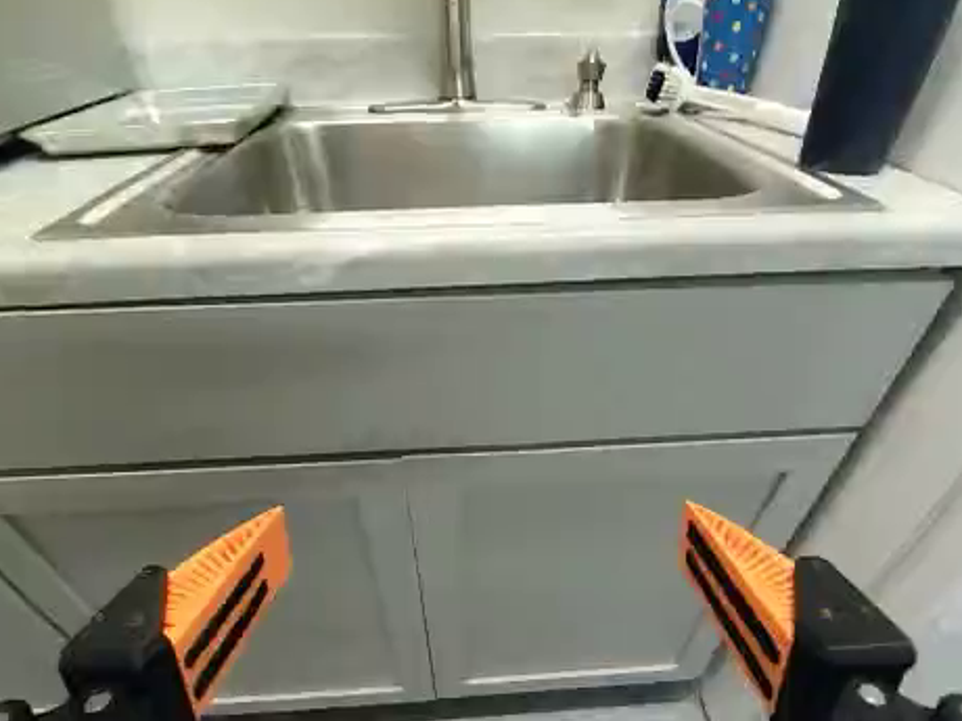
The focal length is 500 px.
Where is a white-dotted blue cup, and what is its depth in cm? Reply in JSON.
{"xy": [733, 32], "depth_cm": 63.7}
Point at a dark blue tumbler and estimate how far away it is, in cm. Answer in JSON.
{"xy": [887, 55], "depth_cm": 38.4}
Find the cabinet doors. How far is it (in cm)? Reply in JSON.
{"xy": [628, 586], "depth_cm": 67.3}
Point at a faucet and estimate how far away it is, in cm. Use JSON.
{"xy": [454, 11], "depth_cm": 63.9}
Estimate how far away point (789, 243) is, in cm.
35.8
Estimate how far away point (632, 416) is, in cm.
45.9
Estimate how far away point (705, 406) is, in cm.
45.8
